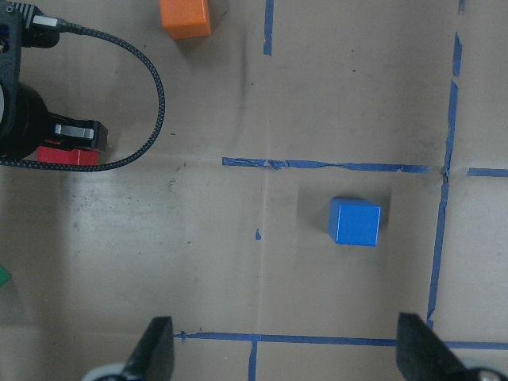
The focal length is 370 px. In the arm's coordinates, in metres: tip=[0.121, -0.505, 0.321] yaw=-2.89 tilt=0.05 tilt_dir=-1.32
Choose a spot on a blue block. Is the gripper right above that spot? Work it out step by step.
Blue block: at (353, 225)
Spot straight below the gripper: (265, 220)
Gap right in the image ≈ 0.102 m
Gap up in the image ≈ -0.002 m
Image right, in the arm's axes = (cos(yaw), sin(yaw)) = (cos(-2.89), sin(-2.89)) = (-0.969, -0.249)
Image up, in the arm's axes = (-sin(yaw), cos(yaw)) = (0.249, -0.969)
Move = gap right · image right + gap up · image up = 0.102 · (-0.969, -0.249) + (-0.002) · (0.249, -0.969) = (-0.099, -0.023) m
Target = tip + move = (0.121, -0.505) + (-0.099, -0.023) = (0.022, -0.528) m
Distance to move = √((-0.099)² + (-0.023)²) = 0.102 m
Lined up (within 0.02 m)? 0.102 ≥ 0.02, so no
